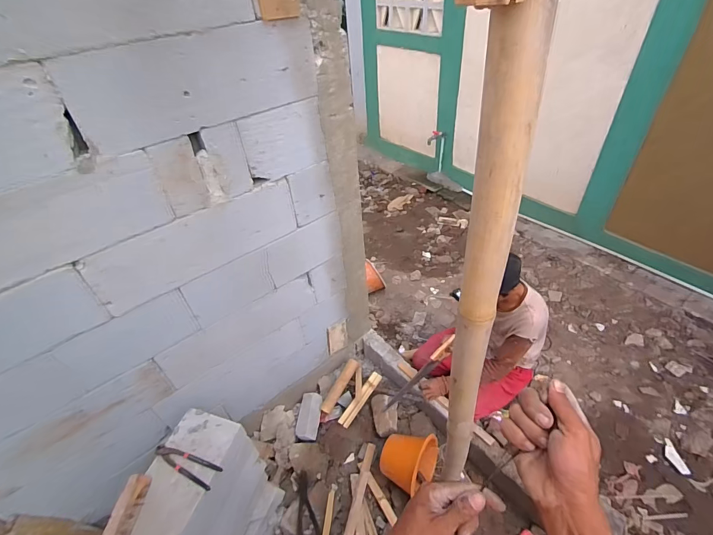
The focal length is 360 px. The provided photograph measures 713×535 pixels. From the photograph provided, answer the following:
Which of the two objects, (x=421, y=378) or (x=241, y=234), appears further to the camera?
(x=421, y=378)

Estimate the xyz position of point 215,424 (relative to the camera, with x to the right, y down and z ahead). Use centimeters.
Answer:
(-44.6, 49.8, 114.2)

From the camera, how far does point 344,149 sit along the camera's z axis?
120.7cm

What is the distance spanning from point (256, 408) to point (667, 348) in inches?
88.40

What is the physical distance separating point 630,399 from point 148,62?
2.38 meters

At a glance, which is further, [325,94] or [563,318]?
[563,318]

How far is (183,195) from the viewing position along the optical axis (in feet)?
3.13

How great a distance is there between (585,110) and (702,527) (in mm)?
2242

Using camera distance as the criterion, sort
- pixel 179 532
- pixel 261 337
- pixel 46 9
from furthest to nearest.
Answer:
1. pixel 261 337
2. pixel 179 532
3. pixel 46 9

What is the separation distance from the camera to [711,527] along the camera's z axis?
1.42 metres

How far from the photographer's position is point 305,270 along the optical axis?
4.547 feet

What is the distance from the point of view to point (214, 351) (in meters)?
1.27

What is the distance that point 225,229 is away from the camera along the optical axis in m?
1.07

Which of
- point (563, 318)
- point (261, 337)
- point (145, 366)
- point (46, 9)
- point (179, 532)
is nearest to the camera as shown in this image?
point (46, 9)

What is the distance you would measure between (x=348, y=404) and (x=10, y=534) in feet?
3.89

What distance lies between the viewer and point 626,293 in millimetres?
2331

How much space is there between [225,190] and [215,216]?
8.0cm

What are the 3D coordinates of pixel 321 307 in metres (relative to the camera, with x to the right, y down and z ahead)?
(-0.150, 0.174, 1.548)

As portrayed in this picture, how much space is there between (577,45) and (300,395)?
2.57 metres

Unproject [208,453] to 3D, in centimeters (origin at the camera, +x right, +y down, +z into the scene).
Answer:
(-44.0, 55.2, 106.9)

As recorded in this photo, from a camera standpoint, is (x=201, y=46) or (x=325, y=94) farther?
(x=325, y=94)

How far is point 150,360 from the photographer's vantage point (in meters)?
1.13

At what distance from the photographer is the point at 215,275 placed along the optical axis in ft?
3.70
